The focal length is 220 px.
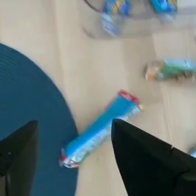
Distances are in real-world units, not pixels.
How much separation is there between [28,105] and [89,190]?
0.150 meters

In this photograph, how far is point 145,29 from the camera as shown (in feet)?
1.132

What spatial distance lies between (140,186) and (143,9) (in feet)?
1.044

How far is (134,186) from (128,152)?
0.040ft

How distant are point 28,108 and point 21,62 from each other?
7.1 cm

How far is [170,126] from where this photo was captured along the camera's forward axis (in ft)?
1.106

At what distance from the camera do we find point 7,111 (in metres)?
0.305

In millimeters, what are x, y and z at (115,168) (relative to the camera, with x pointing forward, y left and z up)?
(322, -23, -100)

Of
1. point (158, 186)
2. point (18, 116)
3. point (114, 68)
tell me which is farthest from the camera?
point (114, 68)

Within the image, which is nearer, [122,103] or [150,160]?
[150,160]

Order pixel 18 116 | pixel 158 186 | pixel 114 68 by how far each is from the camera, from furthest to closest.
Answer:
1. pixel 114 68
2. pixel 18 116
3. pixel 158 186

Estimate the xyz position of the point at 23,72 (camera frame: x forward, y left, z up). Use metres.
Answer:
(0.314, 0.111, 0.038)

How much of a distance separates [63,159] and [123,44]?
19.0 centimetres

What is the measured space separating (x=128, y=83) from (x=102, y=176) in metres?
0.139

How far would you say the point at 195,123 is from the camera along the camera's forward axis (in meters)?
0.342

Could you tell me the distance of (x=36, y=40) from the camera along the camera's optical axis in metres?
0.323

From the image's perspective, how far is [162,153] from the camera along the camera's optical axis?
74 mm

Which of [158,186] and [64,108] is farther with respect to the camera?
[64,108]

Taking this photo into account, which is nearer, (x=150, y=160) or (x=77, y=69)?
(x=150, y=160)

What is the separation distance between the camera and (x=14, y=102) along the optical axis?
12.13 inches

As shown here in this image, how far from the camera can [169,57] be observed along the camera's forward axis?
1.135ft

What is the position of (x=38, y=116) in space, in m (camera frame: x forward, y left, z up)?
(0.311, 0.087, -0.027)

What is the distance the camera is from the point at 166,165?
0.066 meters
